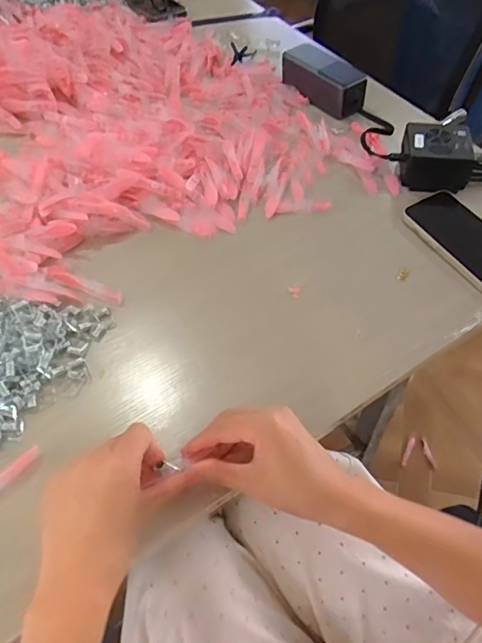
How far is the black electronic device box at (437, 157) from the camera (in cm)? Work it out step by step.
Endpoints: (399, 161), (475, 161)
Physical span ≈ 9.2 cm
Apparent span = 475 − 399 = 76 px
Focal length ≈ 480 px
Depth = focal length × physical span ÷ apparent span = 480 × 9.2 ÷ 76 = 58.1 cm
